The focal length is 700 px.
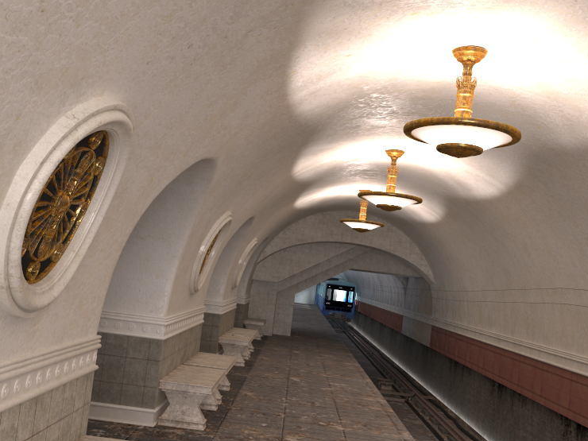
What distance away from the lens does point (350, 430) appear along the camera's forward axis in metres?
8.96

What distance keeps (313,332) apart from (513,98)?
19.2m

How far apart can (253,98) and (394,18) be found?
1.30 metres

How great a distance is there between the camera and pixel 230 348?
13.9 m

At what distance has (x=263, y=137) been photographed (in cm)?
748

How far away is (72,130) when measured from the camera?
10.7 feet

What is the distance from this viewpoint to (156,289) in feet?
26.1

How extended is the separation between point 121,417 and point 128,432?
18.4 inches

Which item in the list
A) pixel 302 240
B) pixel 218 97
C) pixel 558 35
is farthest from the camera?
pixel 302 240

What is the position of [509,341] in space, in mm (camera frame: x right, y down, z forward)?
(4080, 2288, 13386)

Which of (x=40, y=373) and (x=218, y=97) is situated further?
(x=218, y=97)

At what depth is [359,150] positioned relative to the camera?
36.2 ft

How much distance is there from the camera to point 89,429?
24.1 feet

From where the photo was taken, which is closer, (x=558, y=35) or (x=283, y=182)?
(x=558, y=35)

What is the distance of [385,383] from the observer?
20.3 m

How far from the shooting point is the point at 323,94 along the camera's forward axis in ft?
23.1

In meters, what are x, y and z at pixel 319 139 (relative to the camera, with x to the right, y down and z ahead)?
(0.33, -1.07, 9.33)

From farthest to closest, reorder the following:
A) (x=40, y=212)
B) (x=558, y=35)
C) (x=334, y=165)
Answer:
(x=334, y=165), (x=558, y=35), (x=40, y=212)

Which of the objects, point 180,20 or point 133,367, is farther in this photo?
point 133,367

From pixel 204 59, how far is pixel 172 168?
1.41 meters

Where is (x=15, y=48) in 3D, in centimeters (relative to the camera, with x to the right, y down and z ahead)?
(-101, -62, 254)

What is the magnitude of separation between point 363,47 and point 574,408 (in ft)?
22.5

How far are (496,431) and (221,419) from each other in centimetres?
743
